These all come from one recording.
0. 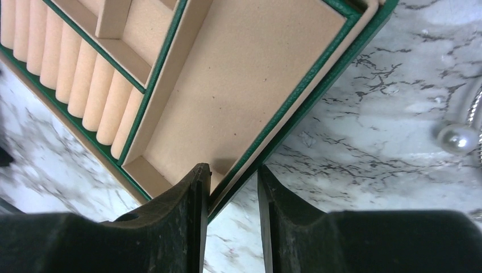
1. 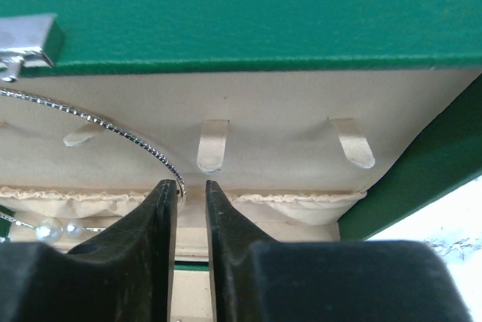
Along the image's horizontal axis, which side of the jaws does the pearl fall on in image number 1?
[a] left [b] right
[a]
